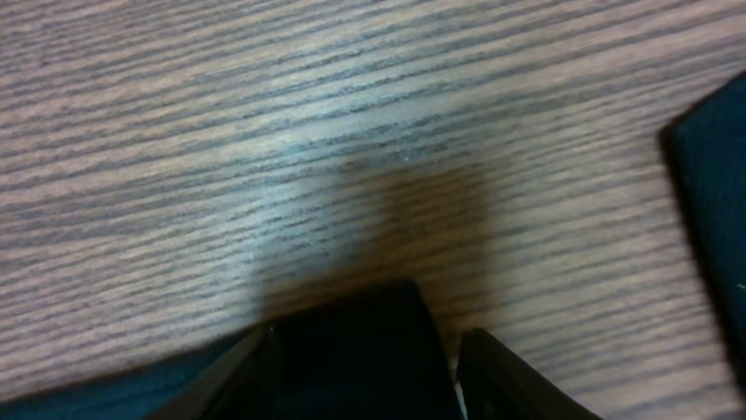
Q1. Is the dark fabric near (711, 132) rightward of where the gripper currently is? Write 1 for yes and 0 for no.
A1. 1

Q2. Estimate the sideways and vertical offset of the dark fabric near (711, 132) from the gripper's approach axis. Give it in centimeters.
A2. right by 8.4, then up by 5.0

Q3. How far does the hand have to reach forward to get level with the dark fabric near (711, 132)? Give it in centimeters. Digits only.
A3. 2.0

